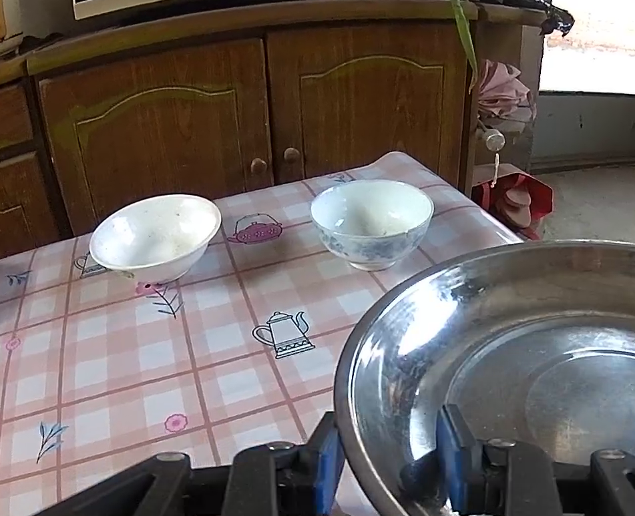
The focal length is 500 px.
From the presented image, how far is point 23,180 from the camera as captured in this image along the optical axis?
2.369 feet

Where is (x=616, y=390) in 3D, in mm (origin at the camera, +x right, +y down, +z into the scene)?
(117, 51, 166)

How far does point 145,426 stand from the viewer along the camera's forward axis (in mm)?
363

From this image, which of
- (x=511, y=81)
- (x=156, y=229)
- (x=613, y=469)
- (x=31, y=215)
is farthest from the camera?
(x=511, y=81)

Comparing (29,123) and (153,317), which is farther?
(29,123)

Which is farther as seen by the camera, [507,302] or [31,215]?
[31,215]

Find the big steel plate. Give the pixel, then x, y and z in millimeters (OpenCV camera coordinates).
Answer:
(618, 388), at (118, 50, 166)

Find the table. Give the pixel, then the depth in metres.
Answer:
(84, 388), 0.400 metres

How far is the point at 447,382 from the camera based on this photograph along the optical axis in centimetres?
17.7

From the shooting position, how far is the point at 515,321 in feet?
0.65

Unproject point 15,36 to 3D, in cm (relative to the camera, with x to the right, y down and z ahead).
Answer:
(-61.2, -44.6, 78.4)

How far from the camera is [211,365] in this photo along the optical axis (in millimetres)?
417

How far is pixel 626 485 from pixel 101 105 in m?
0.80

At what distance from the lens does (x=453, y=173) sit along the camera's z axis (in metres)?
0.95

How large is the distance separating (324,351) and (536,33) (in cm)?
136.4

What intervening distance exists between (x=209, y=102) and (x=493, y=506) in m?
0.76

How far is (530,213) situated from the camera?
1239mm

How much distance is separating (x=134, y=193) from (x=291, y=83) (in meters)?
0.31

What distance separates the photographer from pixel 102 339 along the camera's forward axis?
455mm
